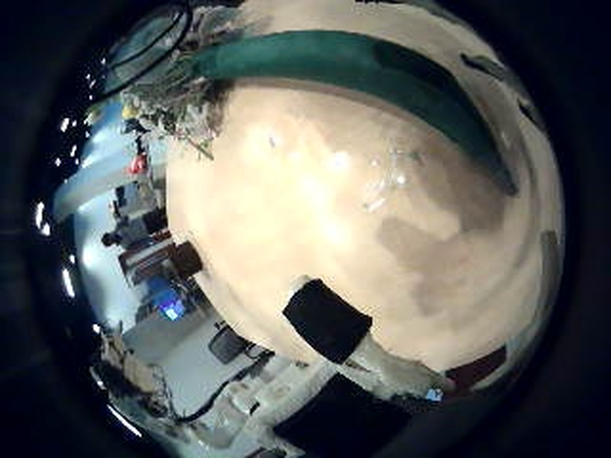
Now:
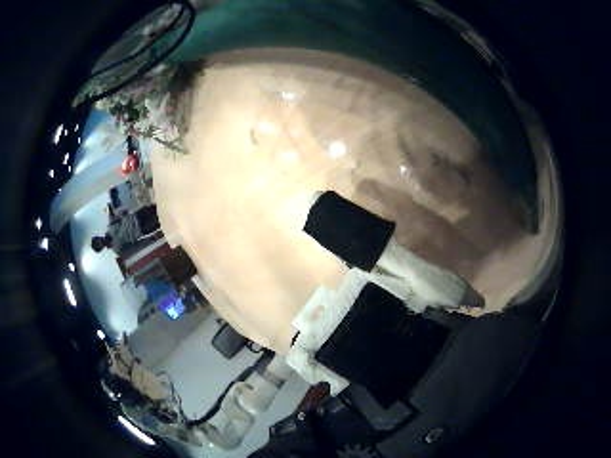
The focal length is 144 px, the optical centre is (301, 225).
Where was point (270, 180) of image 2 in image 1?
[286, 181]
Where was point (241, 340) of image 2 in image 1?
[239, 346]
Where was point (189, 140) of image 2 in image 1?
[215, 145]
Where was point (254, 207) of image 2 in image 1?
[271, 203]
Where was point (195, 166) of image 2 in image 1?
[217, 168]
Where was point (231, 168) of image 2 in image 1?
[253, 171]
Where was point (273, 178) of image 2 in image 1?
[289, 180]
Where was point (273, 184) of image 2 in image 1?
[289, 184]
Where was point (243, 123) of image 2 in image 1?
[266, 136]
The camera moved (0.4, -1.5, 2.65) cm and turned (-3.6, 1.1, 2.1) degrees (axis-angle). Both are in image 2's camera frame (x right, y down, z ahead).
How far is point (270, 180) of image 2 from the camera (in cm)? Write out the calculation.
Same point in image 1: (286, 181)
Lens distortion: small
Without the rotation = (286, 181) rotated by (3.6, -1.1, -2.1) degrees = (281, 171)
Disparity in x = 281 - 270 = 11 px
Pixels from centre = 281 - 301 = -20 px
Depth = (focal length × move right - pixels from centre × move ahead) / disparity = (144 × 0.4 - (-20) × 2.65) / 11 = (57.6 - (-53)) / 11 = 110.6 / 11 = 10.1 cm
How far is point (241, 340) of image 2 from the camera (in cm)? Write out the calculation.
Same point in image 1: (239, 346)
Lens distortion: too large to triangulate
Depth ≈ 166.6 cm
